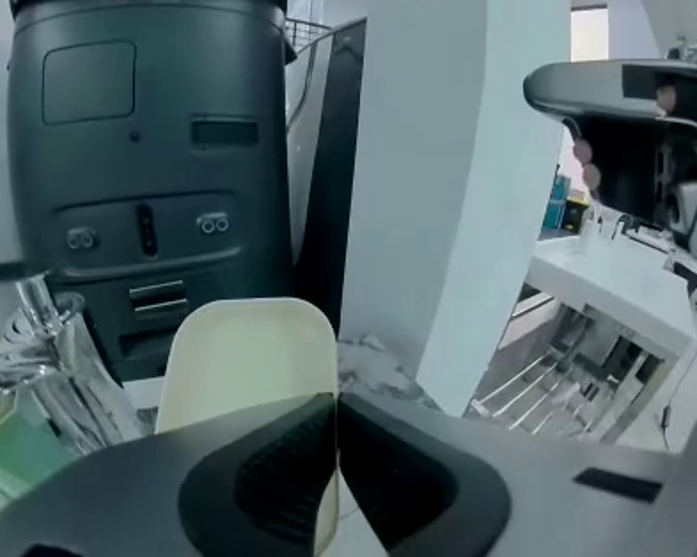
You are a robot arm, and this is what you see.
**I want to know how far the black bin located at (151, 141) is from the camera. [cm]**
about 32.6 cm

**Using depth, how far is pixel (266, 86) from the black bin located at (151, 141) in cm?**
about 22.6 cm

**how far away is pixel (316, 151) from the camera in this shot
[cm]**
about 69.1 cm

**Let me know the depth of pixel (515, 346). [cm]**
about 121.3 cm

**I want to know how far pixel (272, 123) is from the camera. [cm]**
about 44.0 cm

